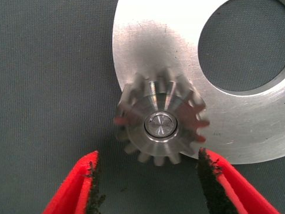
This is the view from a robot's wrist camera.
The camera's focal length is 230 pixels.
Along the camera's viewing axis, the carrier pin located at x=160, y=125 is 4.0 in out.
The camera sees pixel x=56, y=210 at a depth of 2.5 in.
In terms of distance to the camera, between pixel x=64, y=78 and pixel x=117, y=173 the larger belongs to pixel x=117, y=173.
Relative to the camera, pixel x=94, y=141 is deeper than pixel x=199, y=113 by 1.8 in.
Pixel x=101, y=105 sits 5.3 in from the camera.
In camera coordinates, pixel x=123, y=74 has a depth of 4.7 in.
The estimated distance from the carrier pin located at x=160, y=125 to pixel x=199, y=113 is 0.7 in.
